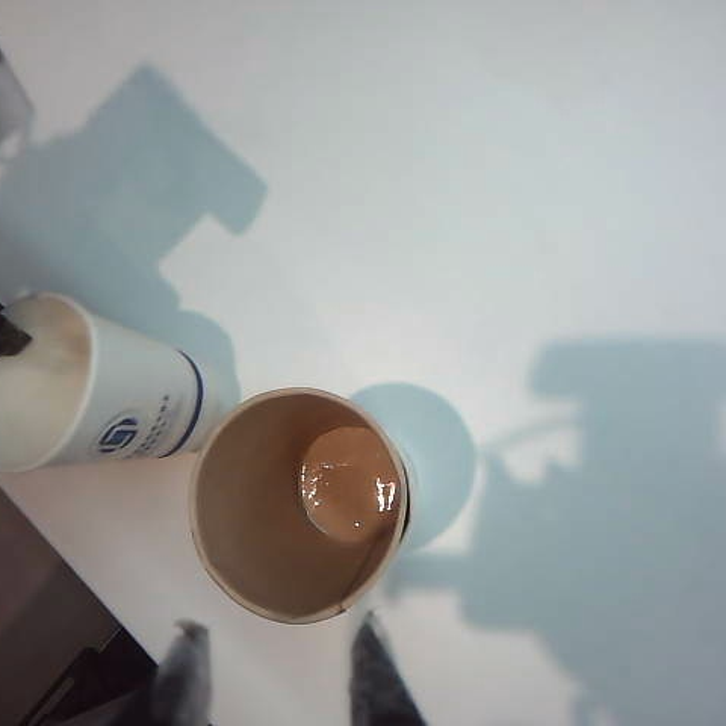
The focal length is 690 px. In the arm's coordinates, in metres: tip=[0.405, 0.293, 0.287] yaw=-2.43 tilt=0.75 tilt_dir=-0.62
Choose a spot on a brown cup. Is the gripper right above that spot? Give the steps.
Brown cup: pixel (291, 573)
Going straight down, the gripper lands at: (445, 527)
Gap right in the image ≈ -0.051 m
Gap up in the image ≈ -0.014 m
Image right, in the arm's axes = (cos(yaw), sin(yaw)) = (cos(-2.43), sin(-2.43)) = (-0.757, -0.653)
Image up, in the arm's axes = (-sin(yaw), cos(yaw)) = (0.653, -0.757)
Move = gap right × image right + gap up × image up = -0.051 × (-0.757, -0.653) + (-0.014) × (0.653, -0.757) = (0.029, 0.044) m
Goal = tip + move = (0.405, 0.293) + (0.029, 0.044) = (0.434, 0.337) m
Distance to move = √(0.029² + 0.044²) = 0.053 m
Lined up (within 0.02 m)? 0.053 ≥ 0.02, so no
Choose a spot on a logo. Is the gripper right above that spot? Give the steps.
Logo: pixel (120, 434)
Going straight down, the gripper lands at: (445, 527)
Gap right in the image ≈ -0.123 m
Gap up in the image ≈ 0.037 m
Image right, in the arm's axes = (cos(yaw), sin(yaw)) = (cos(-2.43), sin(-2.43)) = (-0.757, -0.653)
Image up, in the arm's axes = (-sin(yaw), cos(yaw)) = (0.653, -0.757)
Move = gap right × image right + gap up × image up = -0.123 × (-0.757, -0.653) + 0.037 × (0.653, -0.757) = (0.117, 0.052) m
Goal = tip + move = (0.405, 0.293) + (0.117, 0.052) = (0.522, 0.345) m
Distance to move = √(0.117² + 0.052²) = 0.128 m
Lined up (within 0.02 m)? 0.128 ≥ 0.02, so no
